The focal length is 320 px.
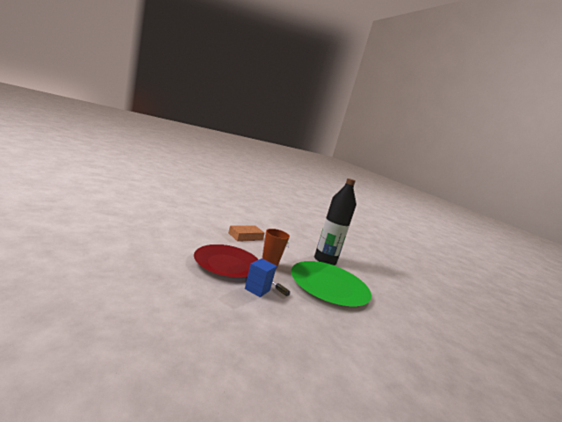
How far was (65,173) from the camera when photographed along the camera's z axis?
1.346 m

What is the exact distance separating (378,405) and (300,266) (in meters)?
0.498

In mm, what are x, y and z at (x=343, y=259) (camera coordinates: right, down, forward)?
(243, 188, 1223)

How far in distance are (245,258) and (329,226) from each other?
1.046 feet

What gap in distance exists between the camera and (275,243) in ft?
3.122

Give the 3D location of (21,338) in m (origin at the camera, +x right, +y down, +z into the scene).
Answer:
(-0.429, 0.211, 0.523)

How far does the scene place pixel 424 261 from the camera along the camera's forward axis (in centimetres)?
145.8

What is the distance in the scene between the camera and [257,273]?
0.815 metres

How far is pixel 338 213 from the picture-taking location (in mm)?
1084

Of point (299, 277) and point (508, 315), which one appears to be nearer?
point (299, 277)

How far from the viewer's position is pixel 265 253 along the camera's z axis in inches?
38.38

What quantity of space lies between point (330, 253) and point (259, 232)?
27.1 centimetres

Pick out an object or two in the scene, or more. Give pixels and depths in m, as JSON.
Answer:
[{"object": "box", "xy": [246, 233], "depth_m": 1.139}, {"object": "block", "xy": [260, 277], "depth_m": 0.813}, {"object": "bottle", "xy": [336, 224], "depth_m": 1.093}, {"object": "cup", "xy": [274, 245], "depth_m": 0.954}]

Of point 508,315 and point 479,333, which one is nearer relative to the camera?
point 479,333

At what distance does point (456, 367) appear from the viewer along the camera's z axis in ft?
2.462

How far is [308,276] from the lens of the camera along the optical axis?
3.282ft

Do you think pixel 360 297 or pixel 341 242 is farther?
pixel 341 242

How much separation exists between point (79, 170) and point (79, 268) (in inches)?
34.86
